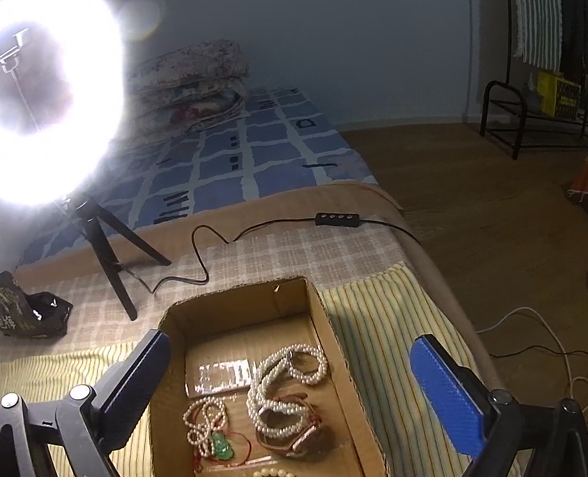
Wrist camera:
Input: Estimate depth: the red-brown watch located at (x=305, y=439). Use millimeters.
Output: 204 mm
Input: Which one is less deep in the scene, the black tripod located at (x=111, y=268) or the open cardboard box located at (x=339, y=361)?
Output: the open cardboard box
Input: How far away does the green pendant located at (x=221, y=446) sit from the point where this was shot (millimeters)?
Output: 220 mm
